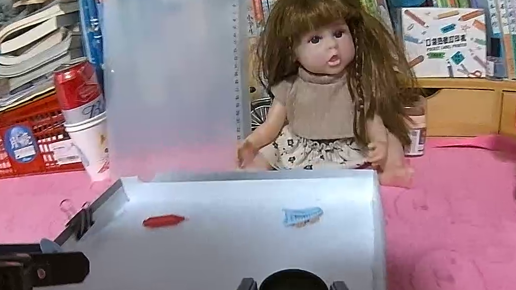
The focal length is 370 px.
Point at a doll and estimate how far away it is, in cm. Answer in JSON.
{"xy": [339, 75], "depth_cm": 39.8}
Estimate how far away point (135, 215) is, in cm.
38.9
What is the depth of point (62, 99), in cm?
43.1
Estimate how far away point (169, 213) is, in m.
0.385
